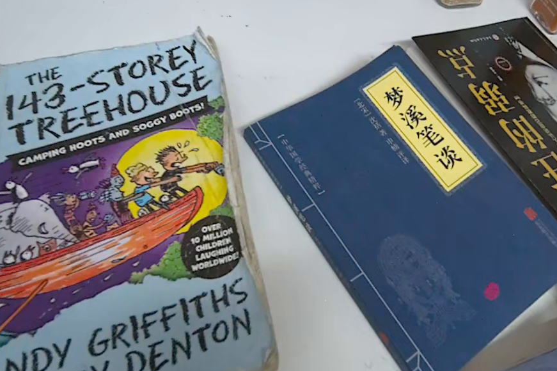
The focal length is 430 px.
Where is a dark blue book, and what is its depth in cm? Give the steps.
Location: (437, 236)
Opposite edges: (336, 84), (503, 327)
Apparent size = sqrt((503 - 336)**2 + (327 - 84)**2) = 295 px
Real size ~ 18.8 cm
Distance = focal length * real size / apparent size = 430 * 18.8 / 295 = 27.4 cm
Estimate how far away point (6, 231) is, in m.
0.21
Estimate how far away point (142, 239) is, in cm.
21.8
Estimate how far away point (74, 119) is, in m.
0.25
